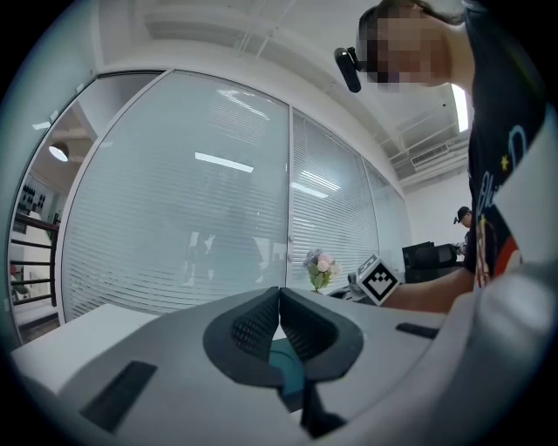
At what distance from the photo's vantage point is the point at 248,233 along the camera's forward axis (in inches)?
22.85

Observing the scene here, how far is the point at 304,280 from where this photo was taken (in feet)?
2.16

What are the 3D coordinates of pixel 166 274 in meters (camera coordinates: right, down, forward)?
(-0.435, 0.203, 0.392)

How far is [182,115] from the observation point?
518 millimetres

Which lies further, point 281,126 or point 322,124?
point 322,124

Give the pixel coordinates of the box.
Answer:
(286, 367)

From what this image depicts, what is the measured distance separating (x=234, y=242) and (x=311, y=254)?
34.1 cm

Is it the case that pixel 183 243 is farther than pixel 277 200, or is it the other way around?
pixel 277 200

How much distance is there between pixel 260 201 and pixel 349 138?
5.327ft

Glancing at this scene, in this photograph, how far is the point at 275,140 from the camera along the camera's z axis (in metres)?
0.78

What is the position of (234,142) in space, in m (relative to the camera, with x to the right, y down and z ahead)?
(-0.250, -0.441, 0.639)

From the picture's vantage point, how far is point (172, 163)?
1.542 ft

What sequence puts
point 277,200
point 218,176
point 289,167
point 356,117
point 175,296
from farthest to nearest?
point 356,117 > point 289,167 > point 277,200 > point 218,176 > point 175,296

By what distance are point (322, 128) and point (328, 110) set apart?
633 millimetres

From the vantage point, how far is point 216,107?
628 mm

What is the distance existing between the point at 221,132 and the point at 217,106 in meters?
0.26

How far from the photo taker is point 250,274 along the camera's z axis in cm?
54.6

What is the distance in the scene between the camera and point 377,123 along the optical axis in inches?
73.69
